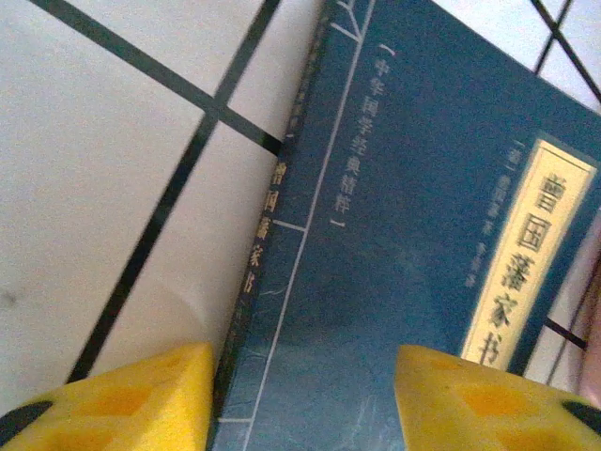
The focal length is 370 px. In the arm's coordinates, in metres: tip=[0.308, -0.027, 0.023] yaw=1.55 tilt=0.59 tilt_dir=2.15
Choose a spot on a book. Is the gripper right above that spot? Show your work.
Book: pixel (433, 201)
Spot straight below the gripper: (287, 347)
Error right in the image ~ 0.051 m
Error up in the image ~ 0.039 m
Image right, in the arm's axes = (cos(yaw), sin(yaw)) = (cos(1.55), sin(1.55)) = (0.021, 1.000)
Image up, in the arm's axes = (-sin(yaw), cos(yaw)) = (-1.000, 0.021)
Move = error right * image right + error up * image up = 0.051 * (0.021, 1.000) + 0.039 * (-1.000, 0.021) = (-0.038, 0.052) m
Goal = tip + move = (0.308, -0.027) + (-0.038, 0.052) = (0.270, 0.025) m
Distance to move = sqrt((-0.038)**2 + 0.052**2) = 0.064 m
Lined up (within 0.02 m)? 0.064 >= 0.02, so no
